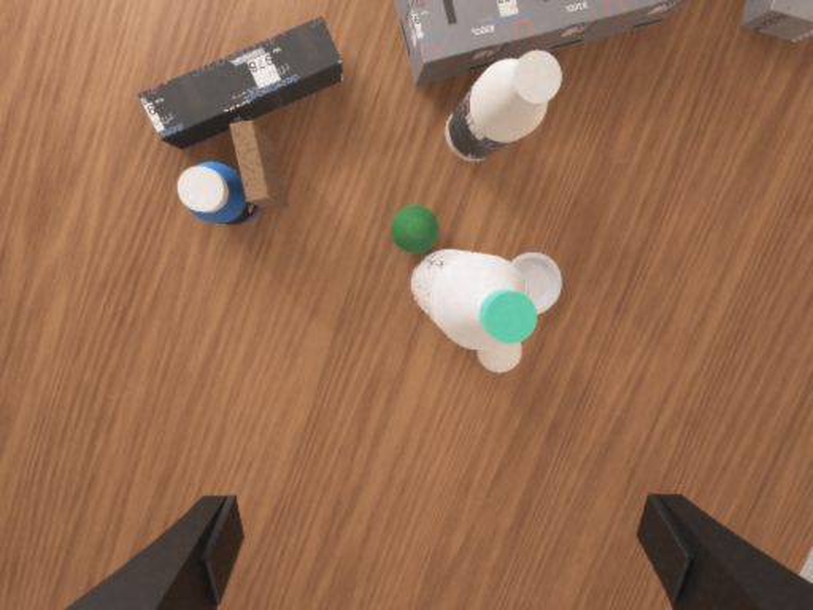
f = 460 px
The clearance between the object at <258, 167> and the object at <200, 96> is 2.5 cm.
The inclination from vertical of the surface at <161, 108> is 90°.
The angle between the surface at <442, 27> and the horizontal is 0°.
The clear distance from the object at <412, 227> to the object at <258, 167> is 9.2 cm.
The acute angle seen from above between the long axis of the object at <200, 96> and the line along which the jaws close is 24°.
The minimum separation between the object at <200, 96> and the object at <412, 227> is 12.1 cm.
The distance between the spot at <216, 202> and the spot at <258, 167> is 3.8 cm.
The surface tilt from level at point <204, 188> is 0°.
